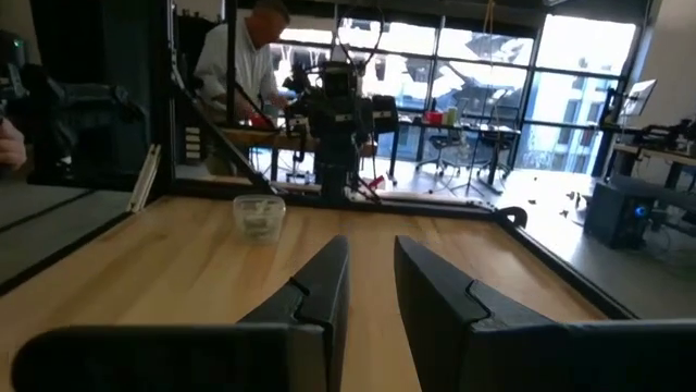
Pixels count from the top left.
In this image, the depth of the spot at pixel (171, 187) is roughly seventy-five centimetres.
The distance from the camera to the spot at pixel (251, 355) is three centimetres.
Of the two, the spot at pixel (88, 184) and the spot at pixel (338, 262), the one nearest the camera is the spot at pixel (338, 262).
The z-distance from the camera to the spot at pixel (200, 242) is fifty-five centimetres.
